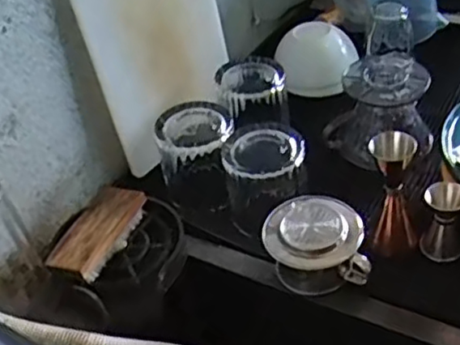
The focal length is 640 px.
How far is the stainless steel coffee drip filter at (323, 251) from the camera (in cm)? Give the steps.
Edges: (261, 239), (363, 239)
Actual size ≈ 10.0 cm
Size in the image = 363 - 261 = 102 px
Distance = focal length · actual size / size in the image = 640 · 10.0 / 102 = 62.7 cm
